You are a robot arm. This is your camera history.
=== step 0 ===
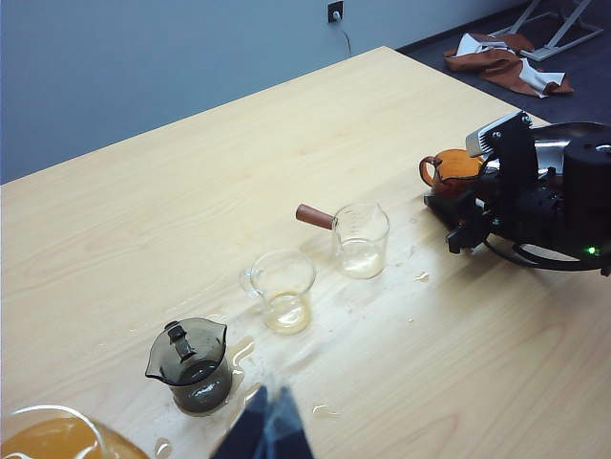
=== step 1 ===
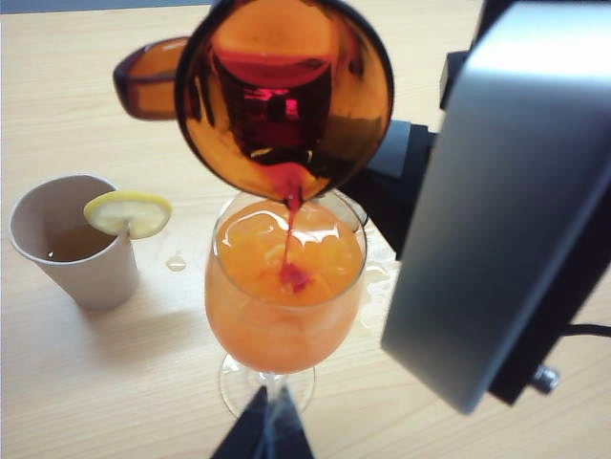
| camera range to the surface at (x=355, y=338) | 369 mm |
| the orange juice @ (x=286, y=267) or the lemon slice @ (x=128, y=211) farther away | the lemon slice |
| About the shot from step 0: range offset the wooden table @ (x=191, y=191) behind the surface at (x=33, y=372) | 179 mm |
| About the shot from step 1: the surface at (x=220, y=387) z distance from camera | 333 mm |
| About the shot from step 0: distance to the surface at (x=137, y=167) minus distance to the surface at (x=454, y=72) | -1932 mm |
